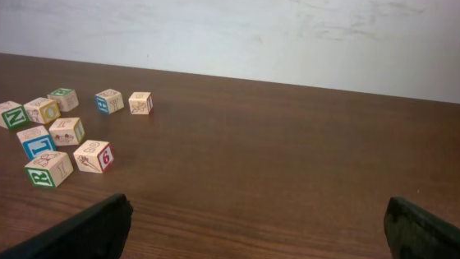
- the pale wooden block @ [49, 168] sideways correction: Left 23.7 cm.
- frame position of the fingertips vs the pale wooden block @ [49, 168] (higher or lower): Lower.
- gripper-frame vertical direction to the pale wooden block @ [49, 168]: Down.
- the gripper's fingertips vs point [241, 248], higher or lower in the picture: Higher.
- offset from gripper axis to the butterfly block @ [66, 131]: Left 26.9 cm, down 10.8 cm.
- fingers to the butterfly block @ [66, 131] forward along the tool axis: 25.1 cm.
